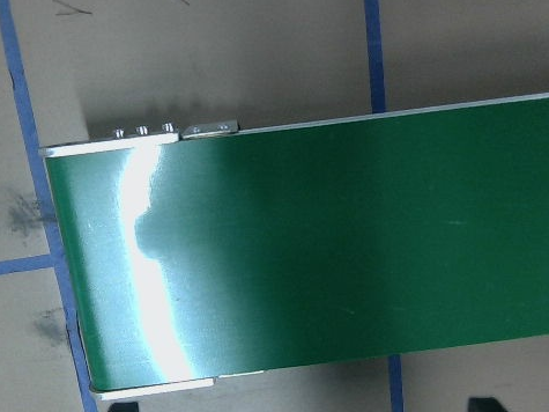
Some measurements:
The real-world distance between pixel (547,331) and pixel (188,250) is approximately 9.4in.
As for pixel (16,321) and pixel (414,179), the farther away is pixel (16,321).
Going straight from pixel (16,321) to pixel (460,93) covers 14.4in.
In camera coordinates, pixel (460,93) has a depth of 15.1in.
